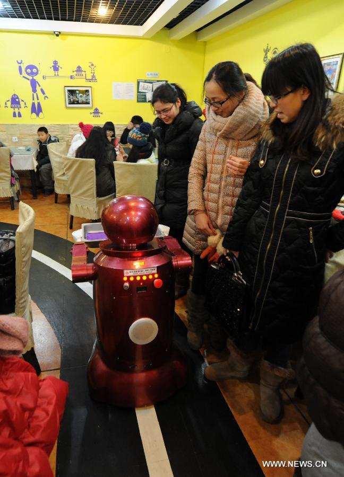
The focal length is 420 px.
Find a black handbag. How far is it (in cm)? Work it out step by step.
Location: (226, 294)
Edges: (222, 255), (231, 335)
Span in pixels = √((231 − 222)² + (335 − 255)²) = 81 px
Physical span ≈ 37.9 cm
Depth = focal length × physical span ÷ span in pixels = 420 × 37.9 ÷ 81 = 196.5 cm
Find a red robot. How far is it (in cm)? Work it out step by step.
Location: (134, 307)
Edges: (129, 195), (137, 405)
Span in pixels = √((137 − 129)² + (405 − 195)²) = 210 px
Physical span ≈ 96.8 cm
Depth = focal length × physical span ÷ span in pixels = 420 × 96.8 ÷ 210 = 193.6 cm
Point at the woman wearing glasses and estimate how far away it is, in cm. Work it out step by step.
Location: (219, 178)
Edges: (191, 347), (236, 63)
Span in pixels = √((236 − 191)² + (347 − 63)²) = 288 px
Physical span ≈ 140.2 cm
Depth = focal length × physical span ÷ span in pixels = 420 × 140.2 ÷ 288 = 204.5 cm
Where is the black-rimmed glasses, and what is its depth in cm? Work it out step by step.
Location: (281, 96)
Edges: (268, 99), (299, 87)
Span in pixels = √((299 − 268)² + (99 − 87)²) = 33 px
Physical span ≈ 13.2 cm
Depth = focal length × physical span ÷ span in pixels = 420 × 13.2 ÷ 33 = 168.0 cm
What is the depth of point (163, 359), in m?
2.09
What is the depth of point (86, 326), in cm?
269.2
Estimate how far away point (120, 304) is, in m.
1.88
